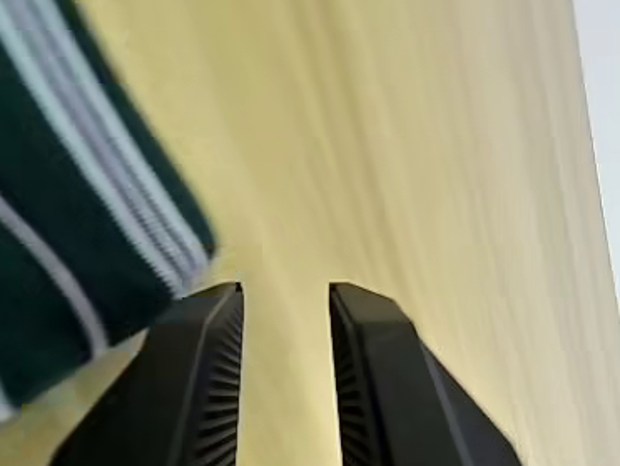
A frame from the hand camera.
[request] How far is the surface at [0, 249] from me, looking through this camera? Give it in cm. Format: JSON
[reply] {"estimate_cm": 7.5}
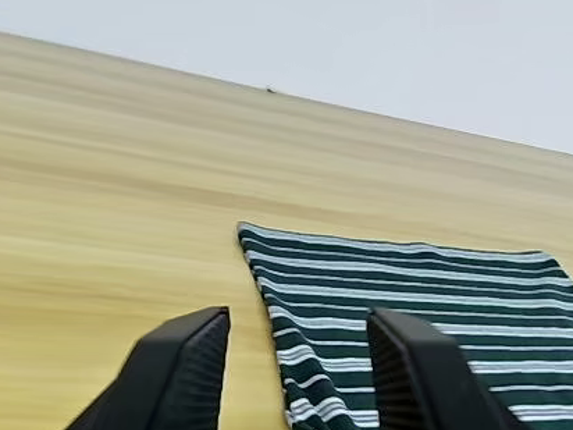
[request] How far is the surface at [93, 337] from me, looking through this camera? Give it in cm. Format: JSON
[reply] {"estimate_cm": 20.6}
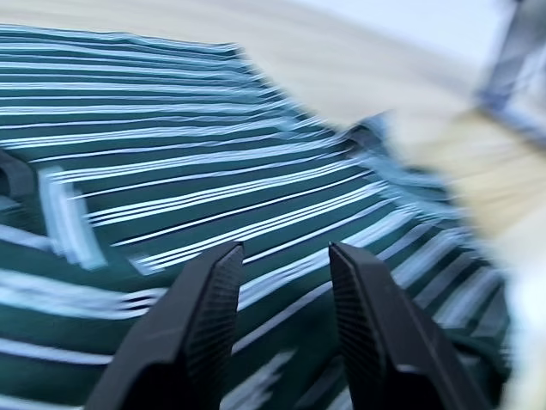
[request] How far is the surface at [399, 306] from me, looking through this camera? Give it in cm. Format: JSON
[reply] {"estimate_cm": 5.9}
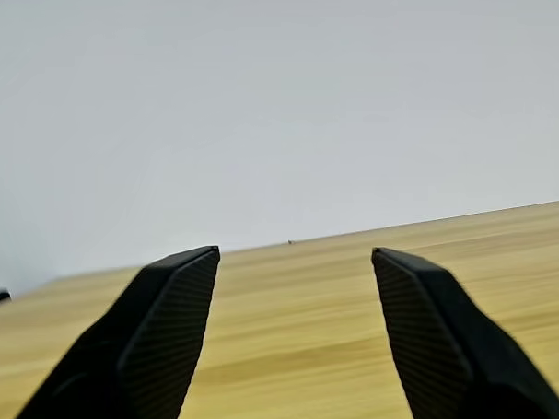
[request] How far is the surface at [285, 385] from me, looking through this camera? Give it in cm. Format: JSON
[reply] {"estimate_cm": 26.3}
